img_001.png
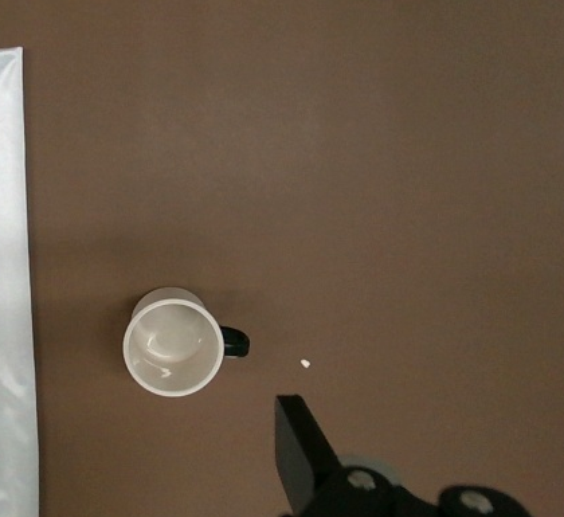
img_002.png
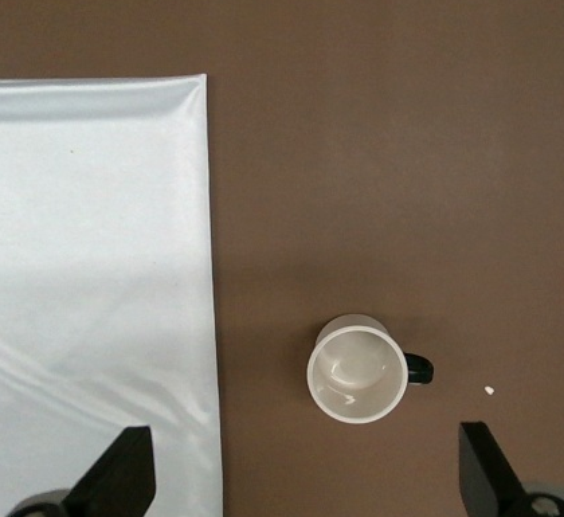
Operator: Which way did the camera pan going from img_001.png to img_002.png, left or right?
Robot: left
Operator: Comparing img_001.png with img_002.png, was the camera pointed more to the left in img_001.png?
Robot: no
